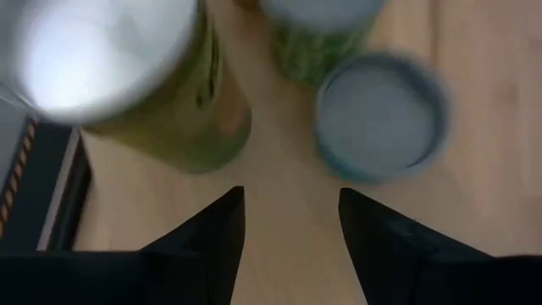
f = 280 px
Question: Is point (96, 246) more remote from the camera than the green-labelled silver-topped can at pixel (127, 76)? Reply YES or NO.
Answer: YES

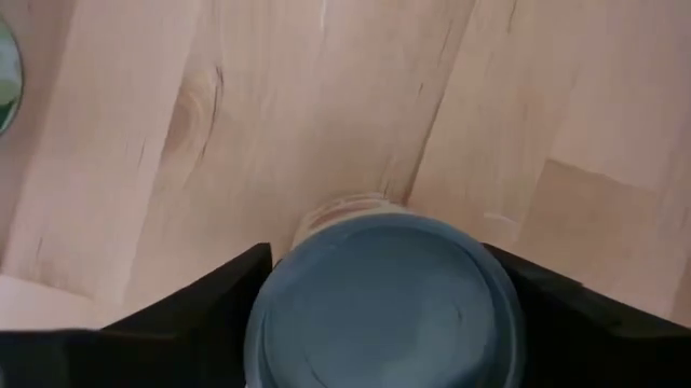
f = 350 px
Question: Is the can at pixel (384, 291) more remote from the camera than point (428, 94)? Reply YES or NO.
Answer: NO

